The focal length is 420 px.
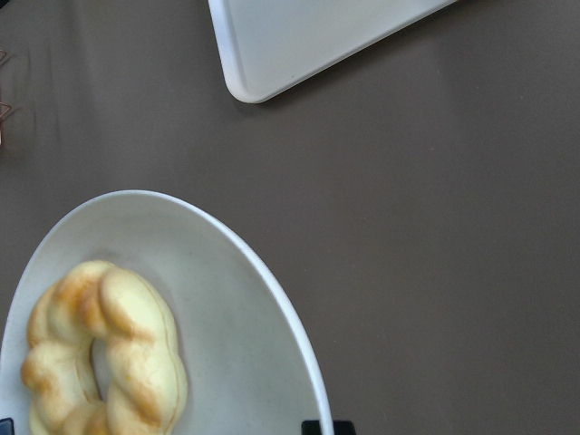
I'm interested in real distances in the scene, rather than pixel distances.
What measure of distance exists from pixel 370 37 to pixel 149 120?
251 mm

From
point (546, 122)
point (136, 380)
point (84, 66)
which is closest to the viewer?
point (136, 380)

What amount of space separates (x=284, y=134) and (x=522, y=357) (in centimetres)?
24.2

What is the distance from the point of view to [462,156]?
11.34 inches

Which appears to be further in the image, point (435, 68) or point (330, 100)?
point (330, 100)

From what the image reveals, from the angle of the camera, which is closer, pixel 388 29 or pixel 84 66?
pixel 388 29

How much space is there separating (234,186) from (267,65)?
0.11 metres

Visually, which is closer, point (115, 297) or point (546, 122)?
point (115, 297)

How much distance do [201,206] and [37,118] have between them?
327mm

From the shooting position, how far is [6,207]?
59.5cm

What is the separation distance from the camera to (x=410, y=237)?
0.30 metres

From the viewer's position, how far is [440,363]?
288 mm

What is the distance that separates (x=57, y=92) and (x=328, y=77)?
393mm

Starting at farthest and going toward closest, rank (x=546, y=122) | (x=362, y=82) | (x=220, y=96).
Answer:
1. (x=220, y=96)
2. (x=362, y=82)
3. (x=546, y=122)

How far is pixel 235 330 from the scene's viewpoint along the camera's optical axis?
0.17 meters

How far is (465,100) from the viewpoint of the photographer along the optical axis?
28.9 centimetres

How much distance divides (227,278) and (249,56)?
0.908 feet

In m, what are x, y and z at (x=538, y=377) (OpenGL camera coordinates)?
(0.153, -0.100, -0.259)

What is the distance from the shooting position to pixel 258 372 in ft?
0.53

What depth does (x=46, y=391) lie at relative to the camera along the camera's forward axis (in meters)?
0.19

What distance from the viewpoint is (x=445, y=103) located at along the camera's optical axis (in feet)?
0.97

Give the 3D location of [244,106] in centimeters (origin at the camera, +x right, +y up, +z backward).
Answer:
(-4.3, 10.1, -38.8)

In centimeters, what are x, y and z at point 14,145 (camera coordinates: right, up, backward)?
(-39.2, 10.0, -59.3)
